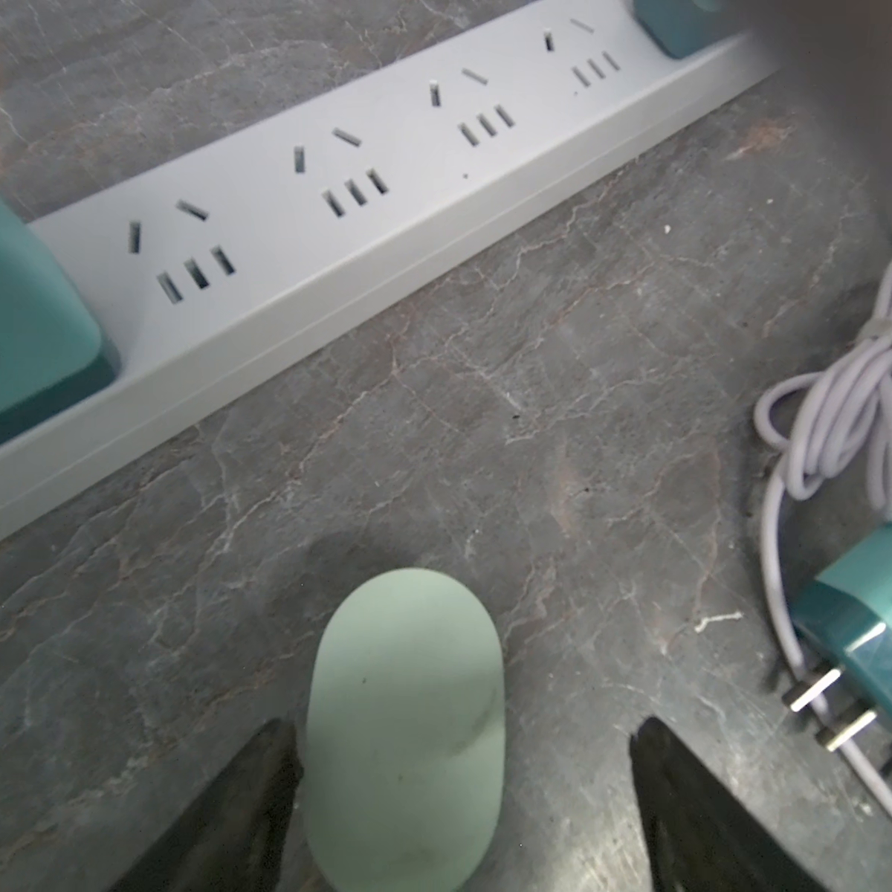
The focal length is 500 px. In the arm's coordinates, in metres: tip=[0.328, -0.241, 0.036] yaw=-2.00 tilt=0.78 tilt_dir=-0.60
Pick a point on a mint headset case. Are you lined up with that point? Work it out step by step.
Mint headset case: at (403, 719)
Spot straight below the gripper: (458, 729)
Gap right in the picture ≈ -0.012 m
Gap up in the picture ≈ 0.002 m
Picture right, in the arm's axes = (cos(yaw), sin(yaw)) = (cos(-2.00), sin(-2.00)) = (-0.416, -0.909)
Picture up, in the arm's axes = (-sin(yaw), cos(yaw)) = (0.909, -0.416)
Move = gap right × picture right + gap up × picture up = -0.012 × (-0.416, -0.909) + 0.002 × (0.909, -0.416) = (0.007, 0.010) m
New position = tip + move = (0.328, -0.241) + (0.007, 0.010) = (0.335, -0.231) m
Distance to move = √(0.007² + 0.010²) = 0.012 m
Lined up (within 0.02 m)? 0.012 < 0.02, so yes
